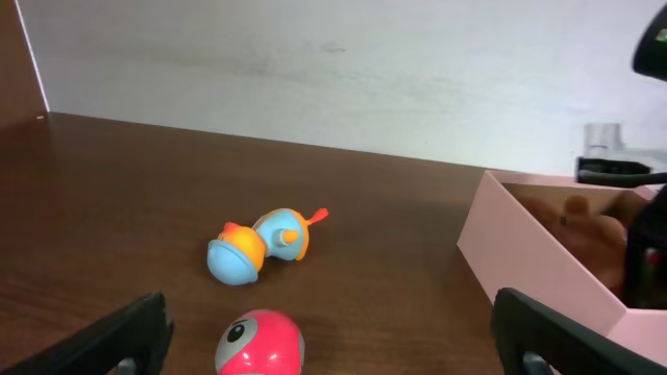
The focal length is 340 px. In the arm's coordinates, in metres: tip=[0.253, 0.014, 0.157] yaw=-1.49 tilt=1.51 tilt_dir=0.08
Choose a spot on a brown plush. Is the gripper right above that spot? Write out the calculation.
Brown plush: at (589, 233)
Going straight down, the gripper lands: below the picture
Offset right in the picture ≈ 0.256 m
Offset up in the picture ≈ 0.192 m
Picture right, in the arm's axes = (cos(yaw), sin(yaw)) = (cos(-1.49), sin(-1.49)) = (0.081, -0.997)
Picture up, in the arm's axes = (-sin(yaw), cos(yaw)) = (0.997, 0.081)
Move = offset right * picture right + offset up * picture up = 0.256 * (0.081, -0.997) + 0.192 * (0.997, 0.081) = (0.212, -0.240) m
Target = tip + move = (0.253, 0.014) + (0.212, -0.240) = (0.465, -0.226) m
Distance to move = sqrt(0.212^2 + (-0.240)^2) = 0.320 m
Lined up (within 0.02 m)? 0.320 >= 0.02, so no
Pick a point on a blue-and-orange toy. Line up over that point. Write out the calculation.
Blue-and-orange toy: at (276, 239)
Going straight down, the gripper lands: below the picture
Offset right in the picture ≈ -0.040 m
Offset up in the picture ≈ 0.196 m
Picture right, in the arm's axes = (cos(yaw), sin(yaw)) = (cos(-1.49), sin(-1.49)) = (0.081, -0.997)
Picture up, in the arm's axes = (-sin(yaw), cos(yaw)) = (0.997, 0.081)
Move = offset right * picture right + offset up * picture up = -0.040 * (0.081, -0.997) + 0.196 * (0.997, 0.081) = (0.192, 0.056) m
Target = tip + move = (0.253, 0.014) + (0.192, 0.056) = (0.445, 0.070) m
Distance to move = sqrt(0.192^2 + 0.056^2) = 0.200 m
Already lined up (within 0.02 m)? 0.200 >= 0.02, so no
